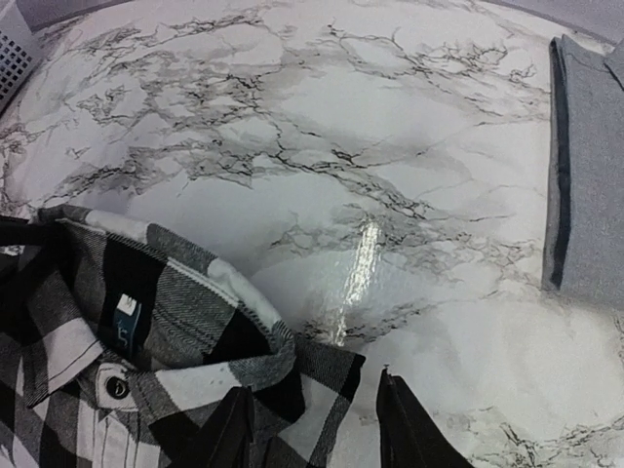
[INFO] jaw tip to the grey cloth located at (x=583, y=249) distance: 17 centimetres.
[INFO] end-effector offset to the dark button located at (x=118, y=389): Left: 9 centimetres, down: 4 centimetres and forward: 3 centimetres.
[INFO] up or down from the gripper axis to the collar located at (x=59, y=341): Down.
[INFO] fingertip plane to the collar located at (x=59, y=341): 4 centimetres.
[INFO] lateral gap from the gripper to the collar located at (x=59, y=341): Left: 13 centimetres.
